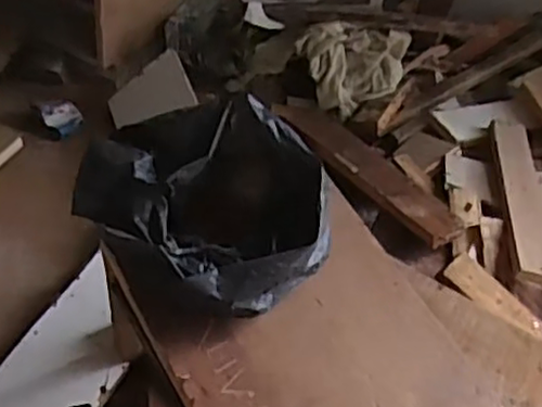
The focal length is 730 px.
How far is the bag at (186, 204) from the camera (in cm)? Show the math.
Endpoints: (96, 140), (315, 273)
True size ≈ 21.6 cm
Size in the image = √((315 - 96)² + (273 - 140)²) = 256 px
Depth = focal length · true size / size in the image = 730 · 21.6 / 256 = 61.6 cm
